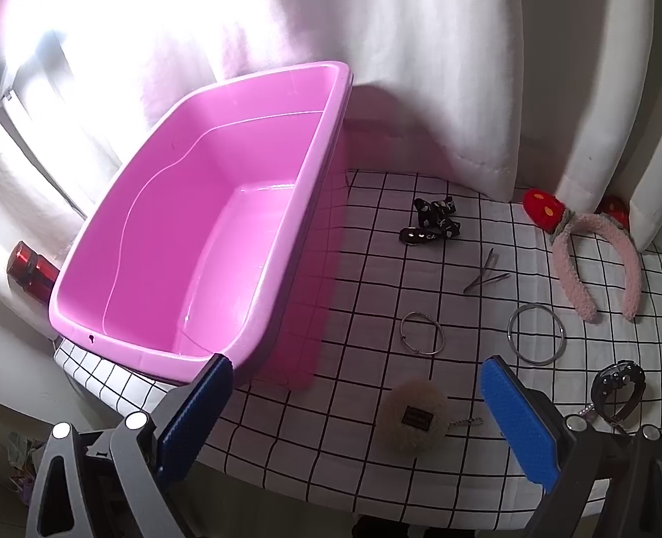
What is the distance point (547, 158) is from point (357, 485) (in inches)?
18.35

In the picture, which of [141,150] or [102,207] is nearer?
[102,207]

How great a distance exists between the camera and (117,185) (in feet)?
0.914

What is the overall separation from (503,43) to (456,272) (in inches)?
10.27

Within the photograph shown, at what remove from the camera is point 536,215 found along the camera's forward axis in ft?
1.093

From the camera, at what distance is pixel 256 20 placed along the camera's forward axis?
0.270 meters

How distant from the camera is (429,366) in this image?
29.5cm

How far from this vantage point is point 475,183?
0.373 m

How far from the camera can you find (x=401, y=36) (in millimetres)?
283

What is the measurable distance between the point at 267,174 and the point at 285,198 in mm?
53

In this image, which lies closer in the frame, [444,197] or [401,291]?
[401,291]

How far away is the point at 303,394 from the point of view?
30.7 cm

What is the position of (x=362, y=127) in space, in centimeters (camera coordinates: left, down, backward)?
(-4.2, -20.2, -40.8)

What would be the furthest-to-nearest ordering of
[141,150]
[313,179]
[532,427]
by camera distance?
1. [141,150]
2. [313,179]
3. [532,427]

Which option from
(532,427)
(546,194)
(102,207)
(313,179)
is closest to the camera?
(532,427)

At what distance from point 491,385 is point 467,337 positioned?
0.226m

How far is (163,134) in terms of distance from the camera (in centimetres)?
33.4

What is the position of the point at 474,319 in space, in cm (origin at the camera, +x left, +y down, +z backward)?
(-15.7, 5.6, -30.9)

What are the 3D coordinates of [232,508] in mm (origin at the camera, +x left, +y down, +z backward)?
(352, 795, -764)

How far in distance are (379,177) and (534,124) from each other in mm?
244

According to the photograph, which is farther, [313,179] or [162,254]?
[162,254]

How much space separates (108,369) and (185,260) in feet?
0.708

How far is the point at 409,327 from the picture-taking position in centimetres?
32.2
